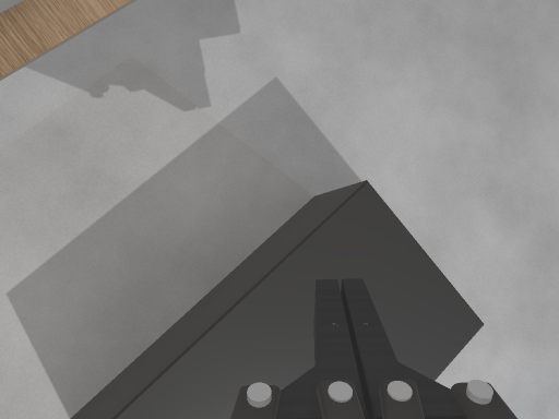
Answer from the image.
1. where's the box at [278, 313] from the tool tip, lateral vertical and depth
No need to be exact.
Left: 0.02 metres, then down: 0.02 metres, then forward: 0.02 metres
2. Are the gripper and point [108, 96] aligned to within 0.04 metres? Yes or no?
No
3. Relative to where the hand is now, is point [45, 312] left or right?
Left
